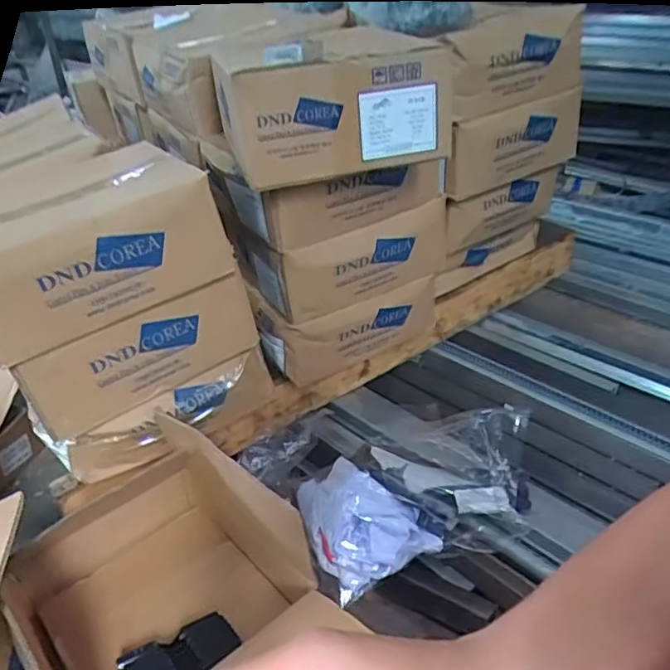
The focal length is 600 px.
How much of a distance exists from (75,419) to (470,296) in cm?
79.9

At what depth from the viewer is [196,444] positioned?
2.586ft

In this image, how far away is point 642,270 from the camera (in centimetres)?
156.9

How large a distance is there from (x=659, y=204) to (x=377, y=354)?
4.321ft

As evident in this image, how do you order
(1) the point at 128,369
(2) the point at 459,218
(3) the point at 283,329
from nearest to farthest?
1. (1) the point at 128,369
2. (3) the point at 283,329
3. (2) the point at 459,218

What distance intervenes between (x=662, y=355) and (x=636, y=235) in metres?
0.58

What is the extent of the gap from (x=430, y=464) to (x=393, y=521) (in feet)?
0.38

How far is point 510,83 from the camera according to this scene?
94.4 cm

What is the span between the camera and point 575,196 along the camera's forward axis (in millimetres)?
2012

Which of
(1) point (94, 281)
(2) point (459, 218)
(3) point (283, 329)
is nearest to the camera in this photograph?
(1) point (94, 281)

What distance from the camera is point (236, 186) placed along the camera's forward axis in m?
0.88

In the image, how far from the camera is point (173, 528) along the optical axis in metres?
0.93

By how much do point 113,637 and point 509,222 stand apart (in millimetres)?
944

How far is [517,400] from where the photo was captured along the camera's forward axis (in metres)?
1.11

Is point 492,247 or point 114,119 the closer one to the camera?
point 492,247

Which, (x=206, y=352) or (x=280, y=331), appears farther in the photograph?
(x=280, y=331)

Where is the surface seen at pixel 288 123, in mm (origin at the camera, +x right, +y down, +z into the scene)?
(-56, -252, 719)

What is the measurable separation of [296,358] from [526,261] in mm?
607

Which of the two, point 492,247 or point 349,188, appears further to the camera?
point 492,247

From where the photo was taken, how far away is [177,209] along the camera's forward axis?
2.337ft

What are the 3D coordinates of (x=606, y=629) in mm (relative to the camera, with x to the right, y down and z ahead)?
(130, 141, 287)

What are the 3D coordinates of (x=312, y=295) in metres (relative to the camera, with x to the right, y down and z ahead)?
(-0.035, -0.060, 0.916)

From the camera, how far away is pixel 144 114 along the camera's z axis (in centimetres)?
116.4
